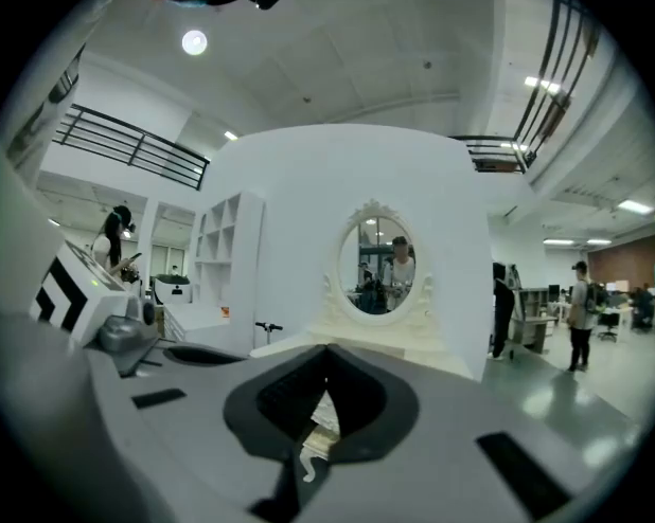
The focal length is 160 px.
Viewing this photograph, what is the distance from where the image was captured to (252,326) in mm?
1216

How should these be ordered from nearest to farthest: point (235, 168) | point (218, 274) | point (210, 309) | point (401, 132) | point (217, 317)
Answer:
point (401, 132) < point (217, 317) < point (210, 309) < point (218, 274) < point (235, 168)

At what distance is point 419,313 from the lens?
0.68 m

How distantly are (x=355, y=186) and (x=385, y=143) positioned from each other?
1.211 feet

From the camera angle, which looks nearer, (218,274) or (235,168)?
(218,274)

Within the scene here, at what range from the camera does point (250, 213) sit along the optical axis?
1248 millimetres

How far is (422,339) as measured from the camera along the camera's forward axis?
644mm

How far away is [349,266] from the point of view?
0.92 meters

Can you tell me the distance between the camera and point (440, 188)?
0.70 meters

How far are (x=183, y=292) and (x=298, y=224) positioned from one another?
2048 millimetres

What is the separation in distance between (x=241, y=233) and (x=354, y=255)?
907mm

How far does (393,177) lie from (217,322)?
1561 millimetres

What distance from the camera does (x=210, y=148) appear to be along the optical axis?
10.191 feet

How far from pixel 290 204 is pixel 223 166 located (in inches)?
76.20

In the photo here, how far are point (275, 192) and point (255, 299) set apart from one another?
92.5cm

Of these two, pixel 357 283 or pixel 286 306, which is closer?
pixel 357 283

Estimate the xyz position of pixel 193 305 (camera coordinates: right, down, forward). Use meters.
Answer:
(-1.423, 0.457, 1.373)

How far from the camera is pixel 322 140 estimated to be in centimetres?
111.5

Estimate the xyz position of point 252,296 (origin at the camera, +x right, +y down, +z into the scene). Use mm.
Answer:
(-620, 292, 1237)

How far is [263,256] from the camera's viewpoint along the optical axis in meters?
1.25

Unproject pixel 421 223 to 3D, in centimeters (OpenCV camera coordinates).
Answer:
(47.3, -19.3, 72.8)

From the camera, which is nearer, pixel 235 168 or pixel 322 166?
pixel 322 166

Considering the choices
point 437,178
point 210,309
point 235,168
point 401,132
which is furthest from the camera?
point 235,168
